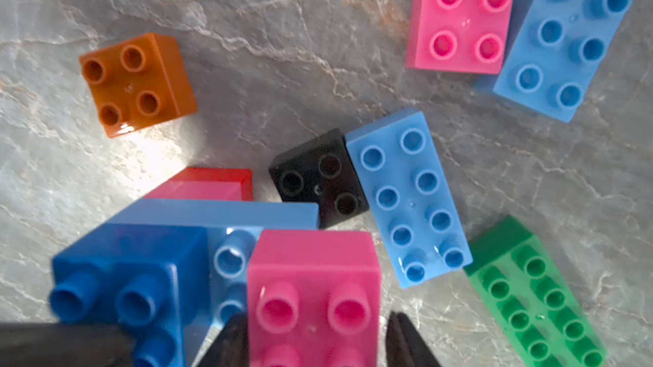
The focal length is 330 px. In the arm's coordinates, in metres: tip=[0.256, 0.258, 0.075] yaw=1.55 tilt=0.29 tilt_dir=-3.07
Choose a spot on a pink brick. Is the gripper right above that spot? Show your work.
Pink brick: pixel (314, 279)
Where the gripper would land: (317, 336)
Offset right in the picture ≈ -0.001 m
Offset up in the picture ≈ 0.025 m
Picture right, in the arm's axes = (cos(yaw), sin(yaw)) = (cos(1.55), sin(1.55)) = (0.021, 1.000)
Picture up, in the arm's axes = (-sin(yaw), cos(yaw)) = (-1.000, 0.021)
Move = offset right × picture right + offset up × picture up = -0.001 × (0.021, 1.000) + 0.025 × (-1.000, 0.021) = (-0.025, 0.000) m
New position = tip + move = (0.256, 0.258) + (-0.025, 0.000) = (0.231, 0.258) m
Length of the move = √((-0.025)² + 0.000²) = 0.025 m
Lined up (within 0.02 m)? 0.025 ≥ 0.02, so no
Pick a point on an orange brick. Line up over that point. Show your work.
Orange brick: pixel (135, 73)
Where the gripper would land: (317, 336)
Offset right in the picture ≈ -0.071 m
Offset up in the picture ≈ 0.070 m
Picture right, in the arm's axes = (cos(yaw), sin(yaw)) = (cos(1.55), sin(1.55)) = (0.021, 1.000)
Picture up, in the arm's axes = (-sin(yaw), cos(yaw)) = (-1.000, 0.021)
Move = offset right × picture right + offset up × picture up = -0.071 × (0.021, 1.000) + 0.070 × (-1.000, 0.021) = (-0.071, -0.070) m
New position = tip + move = (0.256, 0.258) + (-0.071, -0.070) = (0.185, 0.188) m
Length of the move = √((-0.071)² + (-0.070)²) = 0.100 m
Already lined up (within 0.02 m)? 0.100 ≥ 0.02, so no
